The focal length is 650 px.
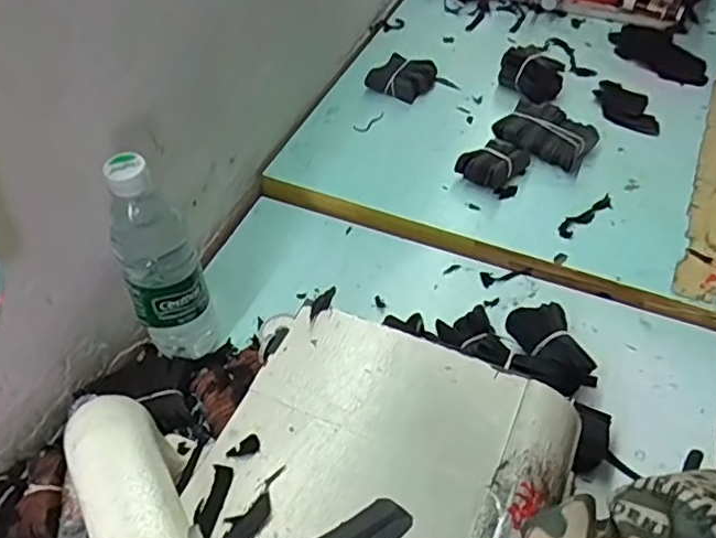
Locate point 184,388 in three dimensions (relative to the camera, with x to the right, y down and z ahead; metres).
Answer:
(-0.160, 0.110, 0.595)

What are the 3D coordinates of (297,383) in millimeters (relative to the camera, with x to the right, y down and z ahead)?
(-43, 81, 459)

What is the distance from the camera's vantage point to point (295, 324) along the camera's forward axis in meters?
0.489

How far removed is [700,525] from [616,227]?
50.9 centimetres

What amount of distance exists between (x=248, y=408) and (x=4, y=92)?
0.265 meters

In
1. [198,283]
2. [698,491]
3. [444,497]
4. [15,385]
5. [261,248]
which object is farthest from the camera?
[261,248]

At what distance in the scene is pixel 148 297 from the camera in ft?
1.842

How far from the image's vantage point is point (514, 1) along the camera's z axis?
1065 mm

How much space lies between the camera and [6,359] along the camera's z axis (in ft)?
1.660

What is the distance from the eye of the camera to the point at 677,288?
26.59 inches

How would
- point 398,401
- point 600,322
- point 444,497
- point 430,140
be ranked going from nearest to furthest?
point 444,497
point 398,401
point 600,322
point 430,140

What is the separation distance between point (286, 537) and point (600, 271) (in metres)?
0.455

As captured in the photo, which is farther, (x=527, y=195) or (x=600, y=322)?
(x=527, y=195)

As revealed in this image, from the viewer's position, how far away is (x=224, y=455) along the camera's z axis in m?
0.421

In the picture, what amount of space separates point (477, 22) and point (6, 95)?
79.3 centimetres

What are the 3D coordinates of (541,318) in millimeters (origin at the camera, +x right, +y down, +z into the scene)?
(172, 46, 608)

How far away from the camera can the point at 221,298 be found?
0.688 meters

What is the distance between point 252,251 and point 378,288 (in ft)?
0.485

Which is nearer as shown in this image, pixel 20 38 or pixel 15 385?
pixel 20 38

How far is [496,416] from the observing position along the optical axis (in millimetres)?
434

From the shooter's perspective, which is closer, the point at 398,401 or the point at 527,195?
the point at 398,401

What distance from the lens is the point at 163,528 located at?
0.273 metres

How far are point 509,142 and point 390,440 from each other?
1.597ft
